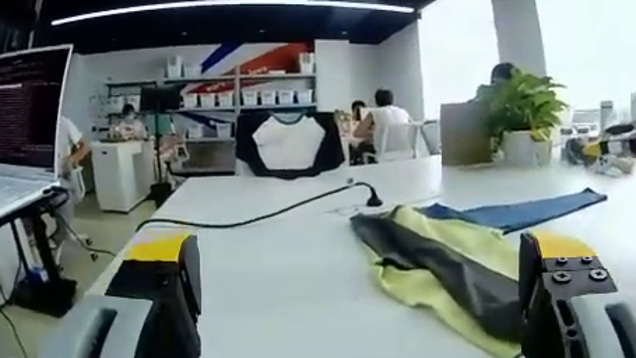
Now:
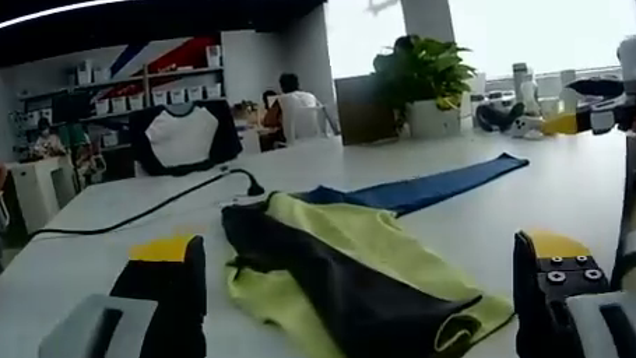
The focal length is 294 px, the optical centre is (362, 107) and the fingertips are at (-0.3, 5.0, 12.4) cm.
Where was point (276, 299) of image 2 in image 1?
[421, 290]
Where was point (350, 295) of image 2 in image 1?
[480, 288]
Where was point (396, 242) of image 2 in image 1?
[506, 253]
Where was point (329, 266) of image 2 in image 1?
[462, 267]
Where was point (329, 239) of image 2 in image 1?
[457, 248]
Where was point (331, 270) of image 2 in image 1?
[464, 270]
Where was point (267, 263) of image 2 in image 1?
[408, 263]
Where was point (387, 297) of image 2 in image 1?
[506, 289]
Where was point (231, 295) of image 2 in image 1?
[382, 286]
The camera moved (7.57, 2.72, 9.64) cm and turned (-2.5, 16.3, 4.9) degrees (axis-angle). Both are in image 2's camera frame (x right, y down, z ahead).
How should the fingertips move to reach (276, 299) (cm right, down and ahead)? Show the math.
Same point in image 1: (421, 290)
Lens distortion: too large to triangulate
Depth ≈ 20.7 cm
Right of the camera ≈ -7.5 cm
Down from the camera ≈ 16.7 cm
From the fingertips = (right, down, depth) − fingertips = (-7.5, 16.7, 20.7) − (-0.3, 5.0, 12.4) = (-7.2, 11.7, 8.3) cm
Is that point where the fingertips would close? no
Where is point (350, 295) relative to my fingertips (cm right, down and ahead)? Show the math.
Same point in image 1: (480, 288)
Lens distortion: too large to triangulate
Depth ≈ 19.6 cm
Right of the camera ≈ -1.0 cm
Down from the camera ≈ 14.8 cm
From the fingertips = (right, down, depth) − fingertips = (-1.0, 14.8, 19.6) − (-0.3, 5.0, 12.4) = (-0.7, 9.8, 7.2) cm
Is that point where the fingertips would close? no
